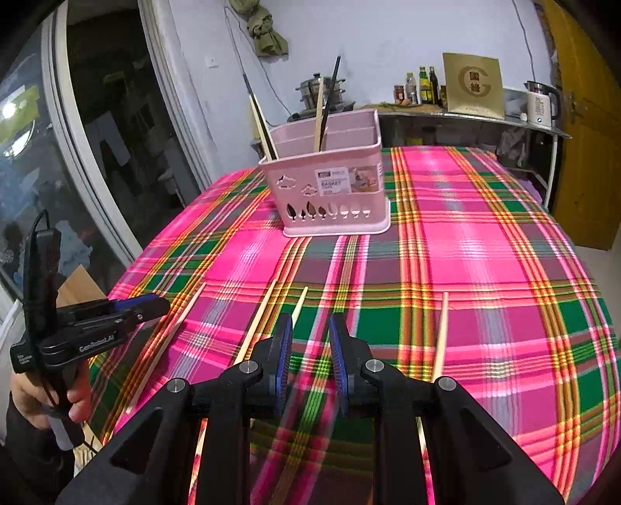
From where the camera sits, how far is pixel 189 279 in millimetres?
310

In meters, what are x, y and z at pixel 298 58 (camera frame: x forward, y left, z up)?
(1.214, 0.074, 1.400)

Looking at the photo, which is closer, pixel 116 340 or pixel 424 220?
pixel 116 340

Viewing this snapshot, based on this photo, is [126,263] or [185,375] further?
[126,263]

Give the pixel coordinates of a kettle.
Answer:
(539,103)

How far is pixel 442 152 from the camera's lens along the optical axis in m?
0.458

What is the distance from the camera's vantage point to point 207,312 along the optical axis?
0.824ft

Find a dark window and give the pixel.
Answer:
[96,136]

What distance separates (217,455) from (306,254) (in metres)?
0.252

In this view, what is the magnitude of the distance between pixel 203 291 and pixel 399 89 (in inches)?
60.92

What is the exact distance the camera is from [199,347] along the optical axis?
21.4 cm

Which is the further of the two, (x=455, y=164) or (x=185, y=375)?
(x=455, y=164)

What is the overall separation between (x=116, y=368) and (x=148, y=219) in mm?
3051

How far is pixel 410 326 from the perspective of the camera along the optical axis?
0.177 metres

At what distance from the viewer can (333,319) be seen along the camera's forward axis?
0.366 ft

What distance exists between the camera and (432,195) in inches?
12.56

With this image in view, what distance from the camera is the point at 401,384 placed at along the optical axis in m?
0.067

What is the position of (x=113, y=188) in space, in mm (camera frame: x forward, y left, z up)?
(2005, 2296, 848)

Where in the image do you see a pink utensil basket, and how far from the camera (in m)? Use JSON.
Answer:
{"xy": [330, 187], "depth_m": 0.264}

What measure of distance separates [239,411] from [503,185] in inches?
18.22
